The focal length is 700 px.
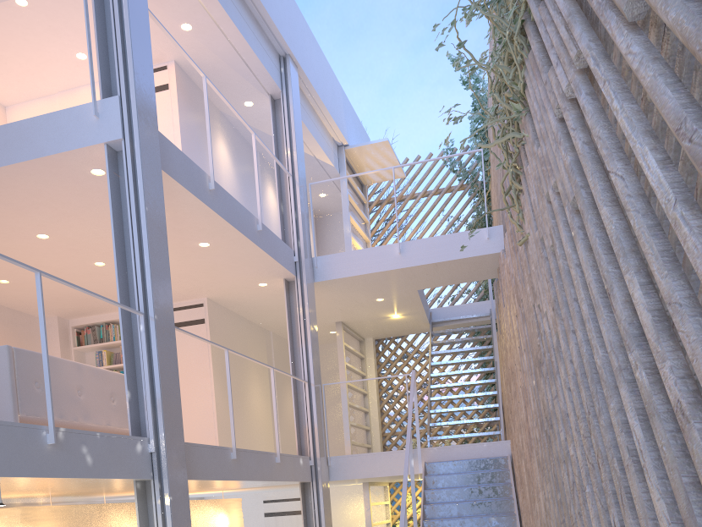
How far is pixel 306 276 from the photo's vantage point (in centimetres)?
478

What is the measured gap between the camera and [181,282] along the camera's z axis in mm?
4759

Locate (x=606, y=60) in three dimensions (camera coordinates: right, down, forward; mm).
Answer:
(395, -293, 1249)

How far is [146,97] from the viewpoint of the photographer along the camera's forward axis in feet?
10.5

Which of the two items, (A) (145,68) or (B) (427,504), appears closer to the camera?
(A) (145,68)

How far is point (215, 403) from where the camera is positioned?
4.85m

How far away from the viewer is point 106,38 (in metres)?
3.32

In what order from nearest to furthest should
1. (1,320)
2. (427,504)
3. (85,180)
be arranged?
(85,180)
(427,504)
(1,320)

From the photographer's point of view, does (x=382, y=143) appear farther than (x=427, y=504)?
Yes

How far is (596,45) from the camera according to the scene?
132 centimetres

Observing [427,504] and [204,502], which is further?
[204,502]

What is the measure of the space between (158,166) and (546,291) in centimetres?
181

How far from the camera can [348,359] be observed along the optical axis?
6091mm

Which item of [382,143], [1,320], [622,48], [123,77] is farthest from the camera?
[382,143]

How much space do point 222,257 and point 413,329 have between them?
2439mm

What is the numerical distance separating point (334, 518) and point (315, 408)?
2145mm

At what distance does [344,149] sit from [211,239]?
2446mm

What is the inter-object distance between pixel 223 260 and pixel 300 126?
121cm

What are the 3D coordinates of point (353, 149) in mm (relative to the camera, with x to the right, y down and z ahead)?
(30, -851, 6345)

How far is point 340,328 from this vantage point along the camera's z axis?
5918mm

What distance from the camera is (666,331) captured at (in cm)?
87

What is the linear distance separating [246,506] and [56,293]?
2767 mm

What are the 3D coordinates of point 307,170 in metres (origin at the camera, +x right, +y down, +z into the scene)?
(-0.34, -0.68, 6.20)
